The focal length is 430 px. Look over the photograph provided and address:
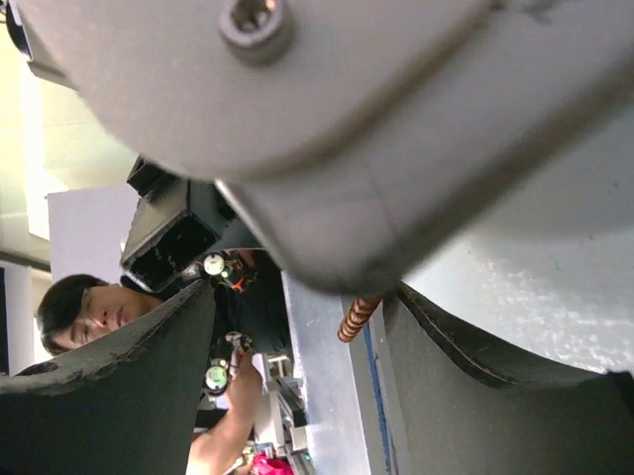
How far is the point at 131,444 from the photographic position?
7.5 cm

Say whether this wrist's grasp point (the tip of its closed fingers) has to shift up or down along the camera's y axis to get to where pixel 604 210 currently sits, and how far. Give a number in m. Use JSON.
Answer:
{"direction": "up", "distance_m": 0.026}

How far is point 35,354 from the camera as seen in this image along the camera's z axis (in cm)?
291.3

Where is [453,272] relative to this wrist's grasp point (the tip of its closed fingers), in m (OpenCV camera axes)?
(0.076, 0.000, 0.071)

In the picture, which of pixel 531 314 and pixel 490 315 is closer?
pixel 531 314

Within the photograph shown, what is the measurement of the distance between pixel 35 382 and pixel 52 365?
0.063 ft

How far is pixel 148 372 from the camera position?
0.272 ft

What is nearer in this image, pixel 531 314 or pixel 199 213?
pixel 199 213

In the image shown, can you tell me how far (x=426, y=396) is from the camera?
0.329 ft

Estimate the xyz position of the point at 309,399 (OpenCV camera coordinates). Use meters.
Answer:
(-0.013, 0.267, 0.701)

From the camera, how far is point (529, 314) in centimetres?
16.8

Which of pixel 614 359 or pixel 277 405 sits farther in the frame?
pixel 277 405

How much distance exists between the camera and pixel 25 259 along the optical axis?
116.27 inches

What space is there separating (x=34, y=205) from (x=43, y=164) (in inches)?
17.33

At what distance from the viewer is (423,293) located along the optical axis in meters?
0.256

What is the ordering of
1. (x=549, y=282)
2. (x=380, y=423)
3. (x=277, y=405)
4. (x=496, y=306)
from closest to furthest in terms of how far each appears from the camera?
(x=549, y=282)
(x=496, y=306)
(x=380, y=423)
(x=277, y=405)

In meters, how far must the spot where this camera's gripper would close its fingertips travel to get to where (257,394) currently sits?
0.921

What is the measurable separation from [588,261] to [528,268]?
0.029 metres

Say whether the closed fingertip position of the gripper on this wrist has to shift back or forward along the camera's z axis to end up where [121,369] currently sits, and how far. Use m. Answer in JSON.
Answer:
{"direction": "back", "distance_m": 0.076}

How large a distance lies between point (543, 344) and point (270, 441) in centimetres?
98.1

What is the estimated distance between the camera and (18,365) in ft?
9.339

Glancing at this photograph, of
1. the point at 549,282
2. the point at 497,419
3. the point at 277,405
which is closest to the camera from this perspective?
the point at 497,419

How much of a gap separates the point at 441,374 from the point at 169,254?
0.207ft

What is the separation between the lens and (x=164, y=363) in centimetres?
9.3

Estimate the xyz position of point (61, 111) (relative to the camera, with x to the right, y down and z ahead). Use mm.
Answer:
(-1041, -516, 1686)

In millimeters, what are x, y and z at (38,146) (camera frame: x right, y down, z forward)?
(-1248, -406, 1842)

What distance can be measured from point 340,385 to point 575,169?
1.272 feet
